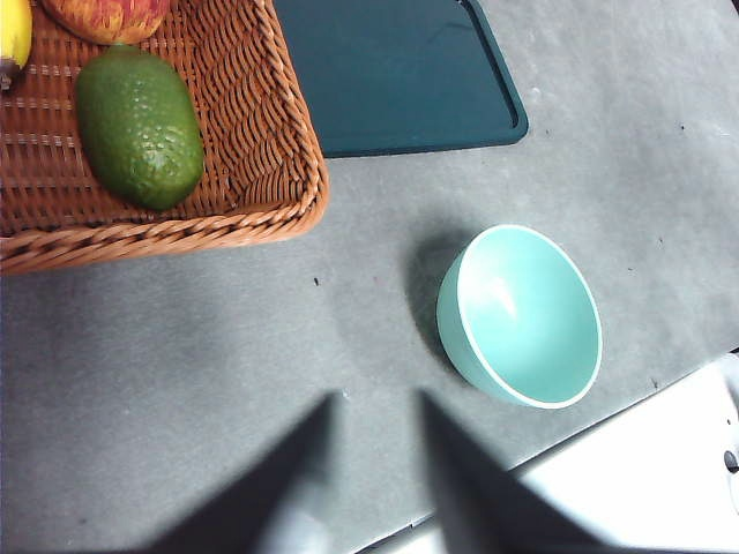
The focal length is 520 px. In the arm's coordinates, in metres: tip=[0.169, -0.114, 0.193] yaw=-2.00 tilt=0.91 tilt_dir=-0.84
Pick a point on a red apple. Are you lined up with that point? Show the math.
Red apple: pixel (104, 22)
Spot straight below the gripper: (220, 474)
Error right in the image ≈ -0.097 m
Error up in the image ≈ 0.209 m
Image right, in the arm's axes = (cos(yaw), sin(yaw)) = (cos(-2.00), sin(-2.00)) = (-0.416, -0.909)
Image up, in the arm's axes = (-sin(yaw), cos(yaw)) = (0.909, -0.416)
Move = error right × image right + error up × image up = -0.097 × (-0.416, -0.909) + 0.209 × (0.909, -0.416) = (0.230, 0.001) m
New position = tip + move = (0.169, -0.114) + (0.230, 0.001) = (0.399, -0.113) m
Distance to move = √(0.230² + 0.001²) = 0.230 m
Lined up (within 0.02 m)? 0.230 ≥ 0.02, so no
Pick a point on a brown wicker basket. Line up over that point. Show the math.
Brown wicker basket: pixel (262, 189)
Spot straight below the gripper: (220, 474)
Error right in the image ≈ -0.003 m
Error up in the image ≈ 0.146 m
Image right, in the arm's axes = (cos(yaw), sin(yaw)) = (cos(-2.00), sin(-2.00)) = (-0.416, -0.909)
Image up, in the arm's axes = (-sin(yaw), cos(yaw)) = (0.909, -0.416)
Move = error right × image right + error up × image up = -0.003 × (-0.416, -0.909) + 0.146 × (0.909, -0.416) = (0.134, -0.058) m
New position = tip + move = (0.169, -0.114) + (0.134, -0.058) = (0.303, -0.172) m
Distance to move = √(0.134² + (-0.058)²) = 0.146 m
Lined up to begin with (within 0.02 m)? 0.146 ≥ 0.02, so no
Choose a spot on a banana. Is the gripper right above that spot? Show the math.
Banana: pixel (16, 23)
Spot straight below the gripper: (220, 474)
Error right in the image ≈ -0.130 m
Error up in the image ≈ 0.185 m
Image right, in the arm's axes = (cos(yaw), sin(yaw)) = (cos(-2.00), sin(-2.00)) = (-0.416, -0.909)
Image up, in the arm's axes = (-sin(yaw), cos(yaw)) = (0.909, -0.416)
Move = error right × image right + error up × image up = -0.130 × (-0.416, -0.909) + 0.185 × (0.909, -0.416) = (0.222, 0.041) m
New position = tip + move = (0.169, -0.114) + (0.222, 0.041) = (0.391, -0.073) m
Distance to move = √(0.222² + 0.041²) = 0.226 m
Lined up (within 0.02 m)? 0.226 ≥ 0.02, so no
